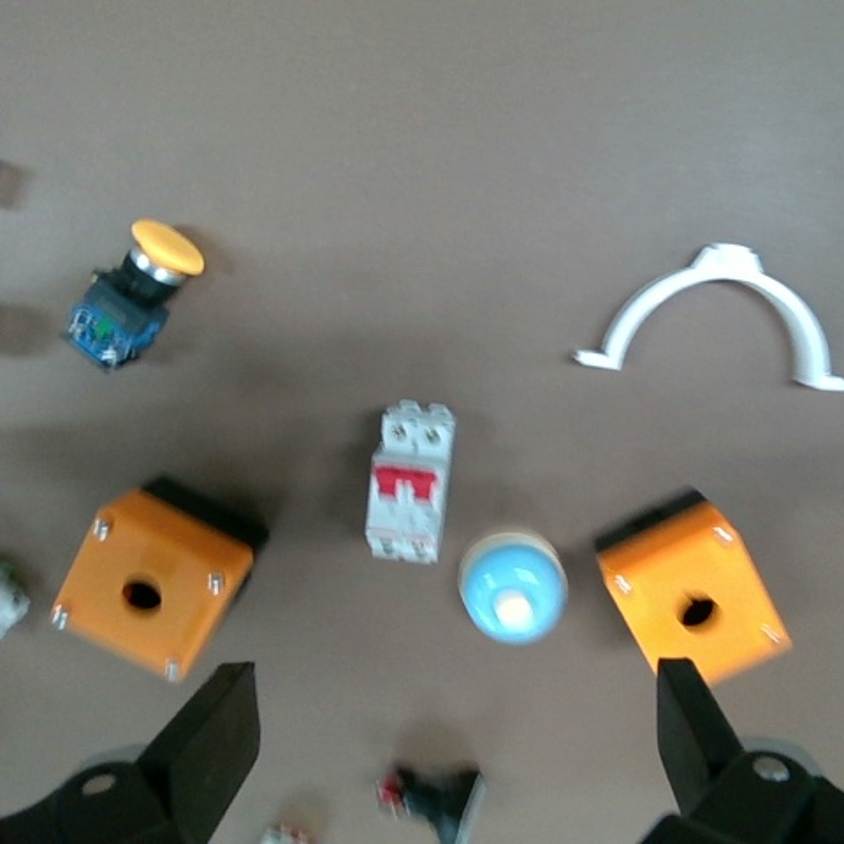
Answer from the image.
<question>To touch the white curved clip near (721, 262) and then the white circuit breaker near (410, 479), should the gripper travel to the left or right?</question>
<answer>left</answer>
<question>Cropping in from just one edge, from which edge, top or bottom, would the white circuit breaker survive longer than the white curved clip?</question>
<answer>top</answer>
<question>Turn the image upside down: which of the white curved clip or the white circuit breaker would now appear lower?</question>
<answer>the white curved clip</answer>
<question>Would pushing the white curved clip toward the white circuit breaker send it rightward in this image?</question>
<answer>no</answer>
